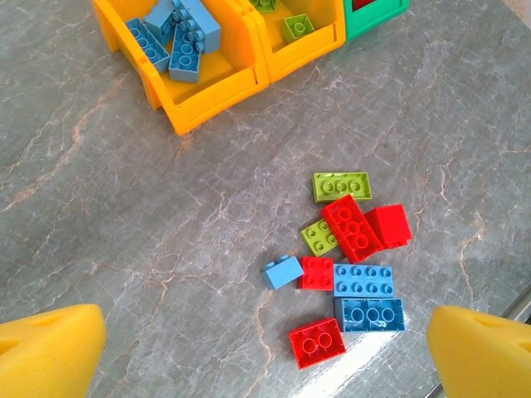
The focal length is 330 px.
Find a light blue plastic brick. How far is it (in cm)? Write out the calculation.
Position in the image: (279, 273)
Endpoints: (265, 279), (299, 262)
Size in the image = sqrt((299 - 265)^2 + (279 - 262)^2) = 38 px
True size ≈ 3.6 cm
Distance = focal length * true size / size in the image = 330 * 3.6 / 38 = 31.3 cm
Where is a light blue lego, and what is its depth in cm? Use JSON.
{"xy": [194, 18], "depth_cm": 33.9}
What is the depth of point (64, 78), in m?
0.358
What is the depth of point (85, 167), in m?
0.333
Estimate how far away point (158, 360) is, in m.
0.293
